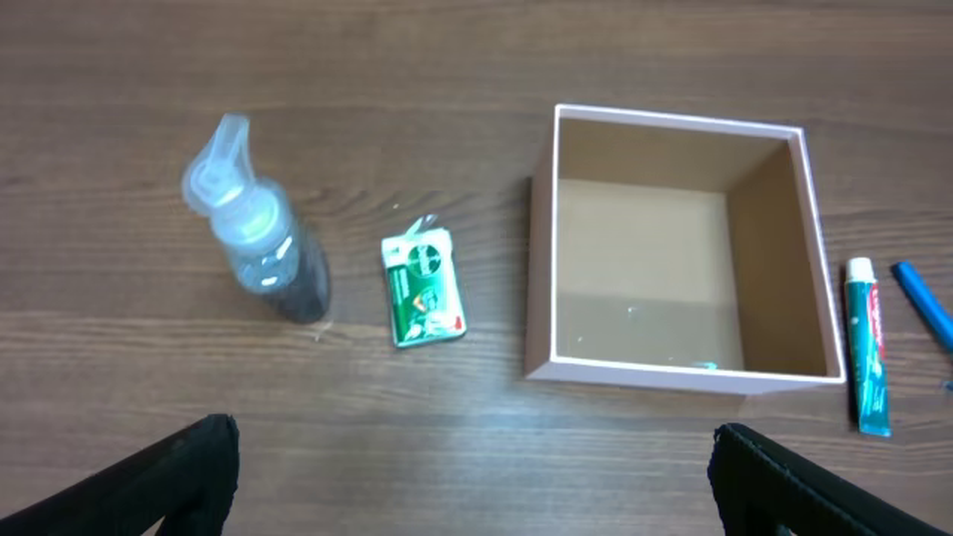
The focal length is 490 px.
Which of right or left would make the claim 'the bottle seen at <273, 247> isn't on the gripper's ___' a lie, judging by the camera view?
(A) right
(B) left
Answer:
B
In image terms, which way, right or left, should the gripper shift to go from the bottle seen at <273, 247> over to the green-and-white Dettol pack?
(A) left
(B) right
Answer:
B
